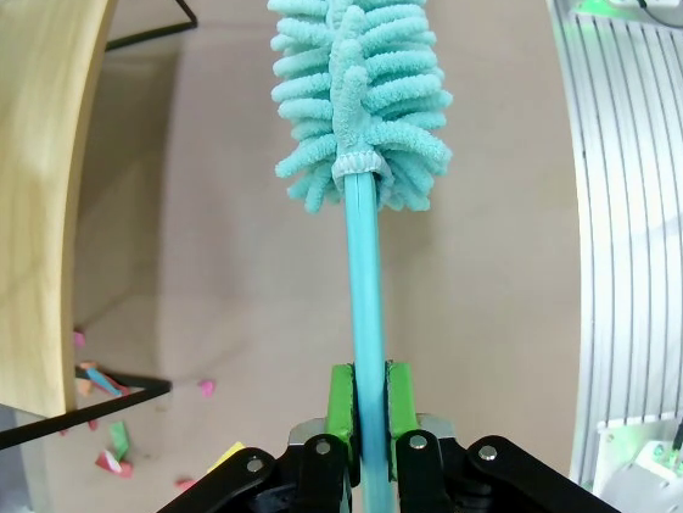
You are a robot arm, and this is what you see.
front-most of the spot at pixel column 398, row 83, the spot at pixel column 93, row 300 = spot at pixel column 398, row 83
front-most of the spot at pixel column 593, row 429, the spot at pixel column 371, row 260 = spot at pixel column 371, row 260
front-most of the spot at pixel column 497, row 174, the spot at pixel column 414, row 509 = spot at pixel column 414, row 509
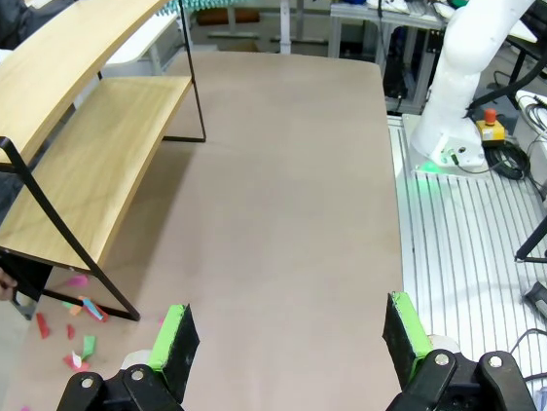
front-most of the spot at pixel column 375, row 306, the spot at pixel column 301, row 5 = spot at pixel column 375, row 306
front-most of the spot at pixel column 145, row 13, the spot at pixel column 146, row 327 = spot at pixel column 145, row 13
front-most of the spot at pixel column 357, row 327, the spot at pixel column 87, row 28 = spot at pixel column 87, row 28
